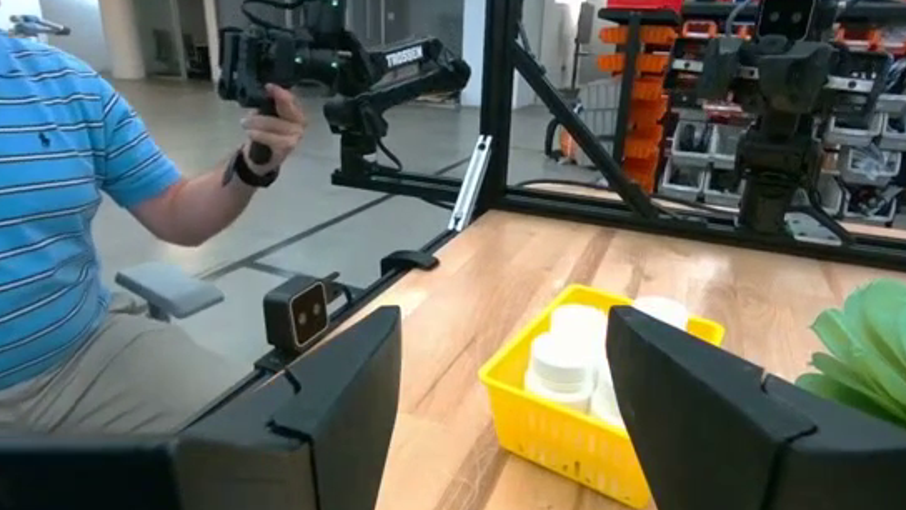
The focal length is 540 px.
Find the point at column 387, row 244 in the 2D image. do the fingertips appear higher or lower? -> The fingertips are lower in the 2D image.
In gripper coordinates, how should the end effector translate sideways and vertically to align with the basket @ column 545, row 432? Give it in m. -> Move the gripper 0.043 metres to the right and 0.155 metres down.
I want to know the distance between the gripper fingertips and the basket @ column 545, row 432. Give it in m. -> It's 0.219 metres.
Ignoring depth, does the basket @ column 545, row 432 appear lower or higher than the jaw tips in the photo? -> The basket @ column 545, row 432 is lower in the photo.
